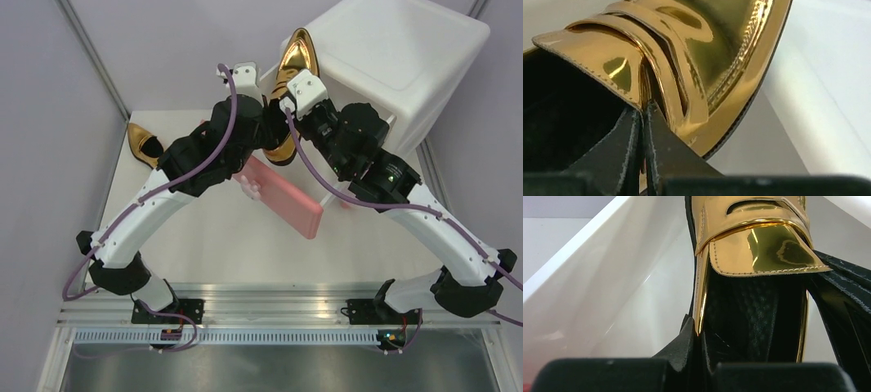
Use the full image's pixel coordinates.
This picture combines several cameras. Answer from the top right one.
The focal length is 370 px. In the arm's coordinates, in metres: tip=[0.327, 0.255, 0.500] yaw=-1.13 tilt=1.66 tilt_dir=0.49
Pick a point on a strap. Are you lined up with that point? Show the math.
Strap: at (669, 72)
Going straight down, the gripper lands at: (640, 108)
Error right in the picture ≈ 0.003 m
Error up in the picture ≈ 0.006 m
Picture right, in the arm's axes = (cos(yaw), sin(yaw)) = (cos(-1.13), sin(-1.13)) = (0.427, -0.904)
Picture up, in the arm's axes = (-sin(yaw), cos(yaw)) = (0.904, 0.427)
Move = error right × picture right + error up × picture up = 0.003 × (0.427, -0.904) + 0.006 × (0.904, 0.427) = (0.007, 0.000) m
New position = tip + move = (0.327, 0.255) + (0.007, 0.000) = (0.334, 0.255) m
Distance to move = √(0.007² + 0.000²) = 0.007 m
Lined up (within 0.02 m)? 0.007 < 0.02, so yes
